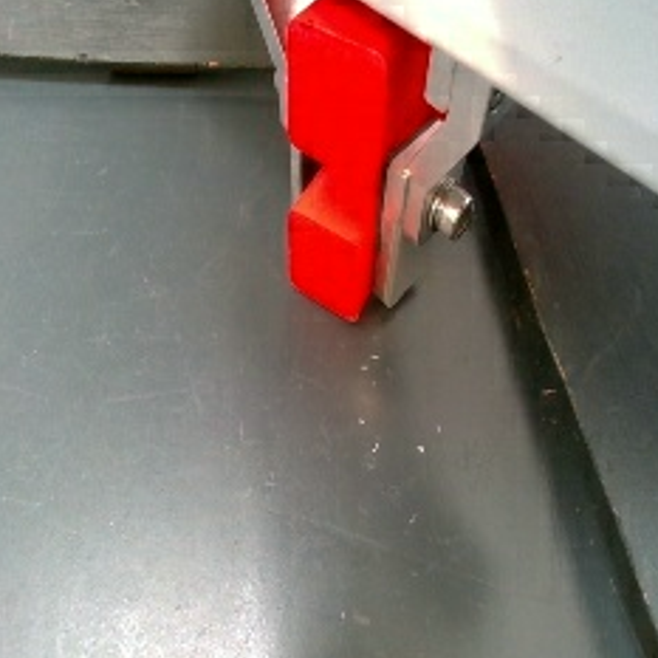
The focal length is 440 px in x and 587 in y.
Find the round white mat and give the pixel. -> I can't find the round white mat in this picture.
